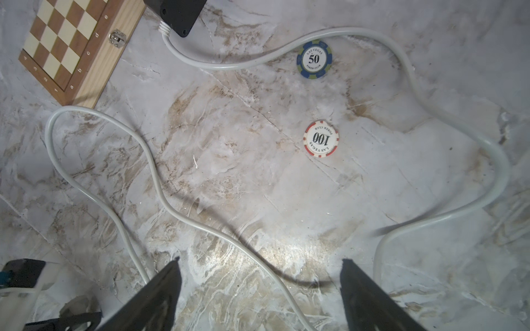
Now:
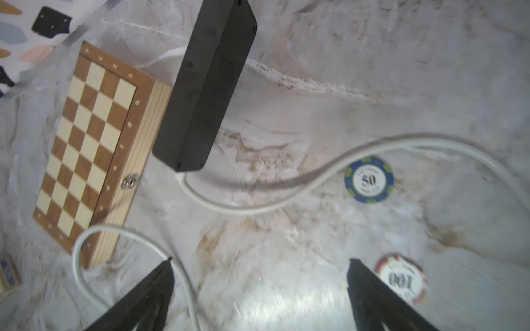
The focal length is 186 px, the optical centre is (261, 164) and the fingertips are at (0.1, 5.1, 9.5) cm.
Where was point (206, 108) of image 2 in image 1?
out of view
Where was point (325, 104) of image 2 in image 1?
out of view
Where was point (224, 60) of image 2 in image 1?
out of view
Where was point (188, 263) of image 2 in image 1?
[160, 122]
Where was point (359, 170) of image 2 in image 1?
[308, 50]
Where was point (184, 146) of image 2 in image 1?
out of view
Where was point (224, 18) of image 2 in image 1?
out of view
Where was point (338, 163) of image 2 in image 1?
[294, 42]
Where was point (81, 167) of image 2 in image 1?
[73, 13]
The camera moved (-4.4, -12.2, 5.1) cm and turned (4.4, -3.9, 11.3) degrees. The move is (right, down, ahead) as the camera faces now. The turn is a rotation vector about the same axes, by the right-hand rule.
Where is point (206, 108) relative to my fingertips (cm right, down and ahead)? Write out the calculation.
Same point in image 1: out of view, so can't triangulate
Depth ≈ 18.1 cm
Right of the camera ≈ -5.3 cm
Down from the camera ≈ -5.1 cm
Offset = (right, down, depth) - fingertips = (-5.3, -5.1, 18.1) - (0.1, 5.1, 9.5) = (-5.4, -10.2, 8.6) cm
Would closing now pinch that exact spot? no
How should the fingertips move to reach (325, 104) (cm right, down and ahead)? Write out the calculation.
Same point in image 1: out of view, so can't triangulate
Depth ≈ 18.0 cm
Right of the camera ≈ 6.2 cm
Down from the camera ≈ -5.4 cm
Offset = (right, down, depth) - fingertips = (6.2, -5.4, 18.0) - (0.1, 5.1, 9.5) = (6.1, -10.5, 8.5) cm
Would closing now pinch that exact spot? no
